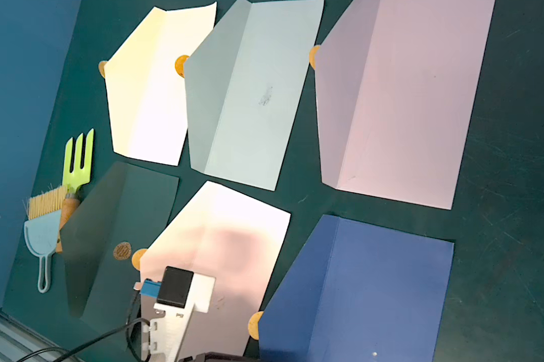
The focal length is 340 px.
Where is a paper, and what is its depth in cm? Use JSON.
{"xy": [401, 53], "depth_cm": 34.8}
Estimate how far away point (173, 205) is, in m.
0.459
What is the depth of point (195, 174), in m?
0.450
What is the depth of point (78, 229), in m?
0.540
